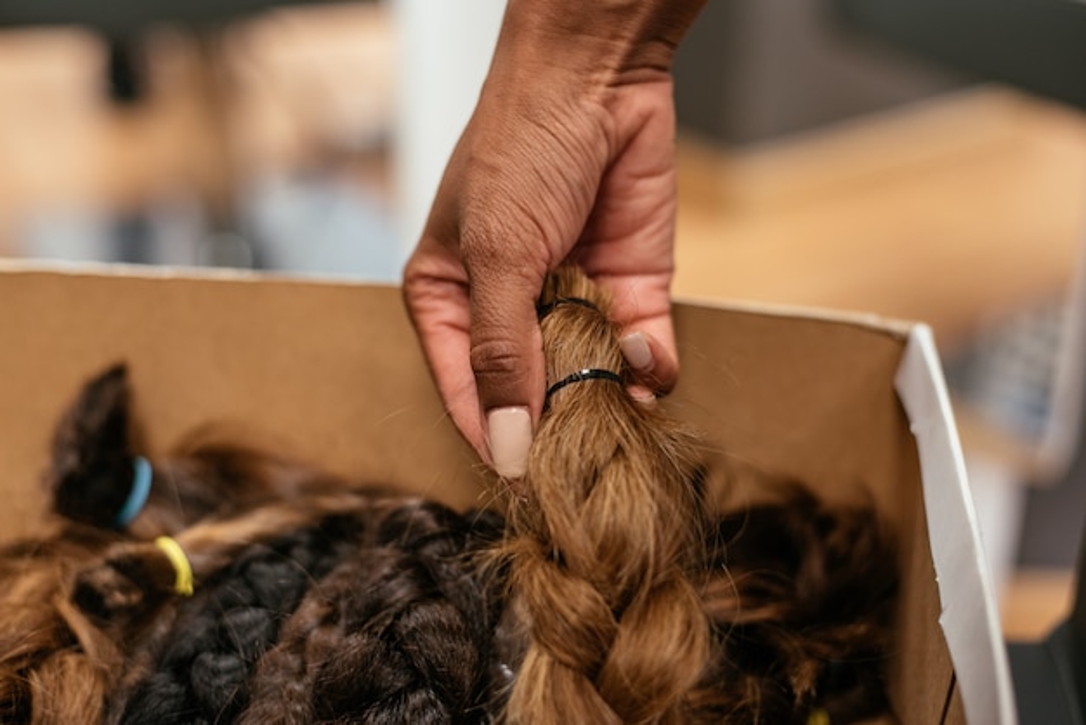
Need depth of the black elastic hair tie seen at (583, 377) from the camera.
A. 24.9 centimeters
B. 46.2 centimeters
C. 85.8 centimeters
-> B
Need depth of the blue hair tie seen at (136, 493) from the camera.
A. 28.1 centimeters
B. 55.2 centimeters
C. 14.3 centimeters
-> B
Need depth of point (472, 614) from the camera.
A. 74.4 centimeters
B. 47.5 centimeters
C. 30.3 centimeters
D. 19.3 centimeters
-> B
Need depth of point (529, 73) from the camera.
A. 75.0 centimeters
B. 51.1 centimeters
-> B
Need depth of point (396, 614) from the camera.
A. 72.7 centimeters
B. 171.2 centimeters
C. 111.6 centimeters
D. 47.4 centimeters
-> D
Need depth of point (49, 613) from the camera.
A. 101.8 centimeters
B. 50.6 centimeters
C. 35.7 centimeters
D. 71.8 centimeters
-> B
